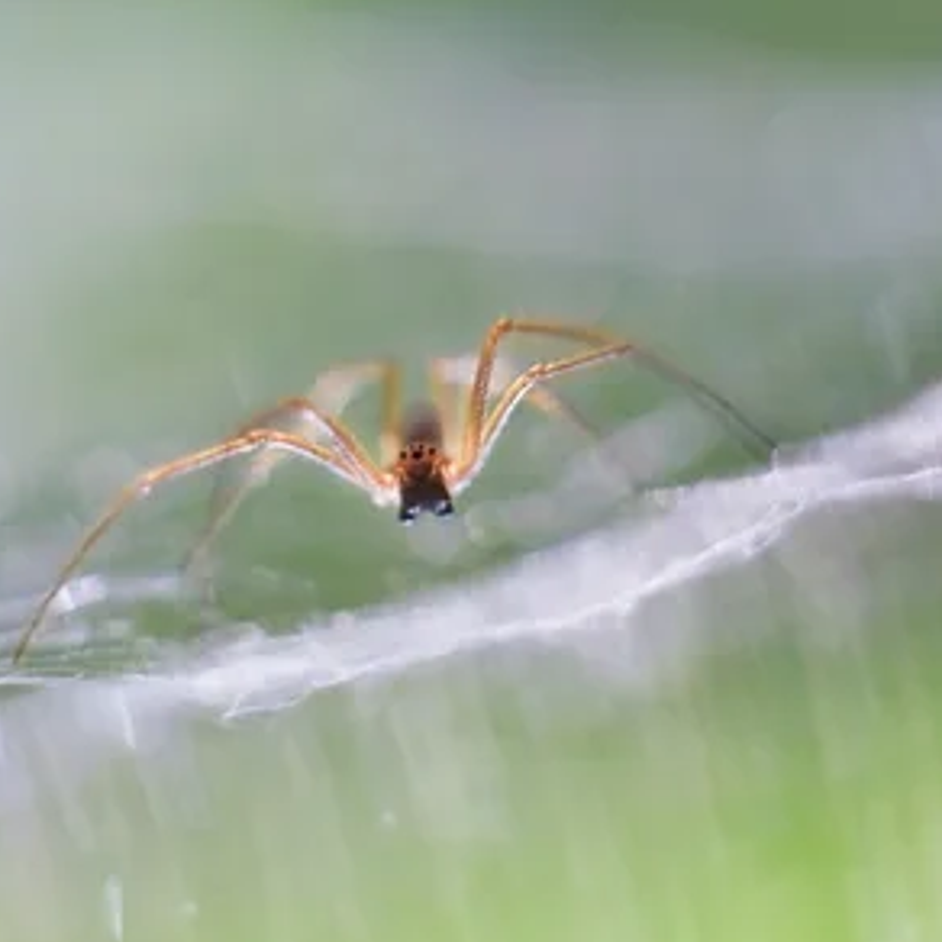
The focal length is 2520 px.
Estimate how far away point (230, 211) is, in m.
0.061
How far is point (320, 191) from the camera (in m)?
0.062
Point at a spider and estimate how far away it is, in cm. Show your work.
Position in the image: (401, 440)
Edges: (33, 614), (672, 362)
Size in pixels = √((672 - 33)² + (614 - 362)²) = 687 px
Actual size ≈ 1.6 cm
Depth = focal length · actual size / size in pixels = 2520 · 1.6 / 687 = 5.9 cm
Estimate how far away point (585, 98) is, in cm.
6.3
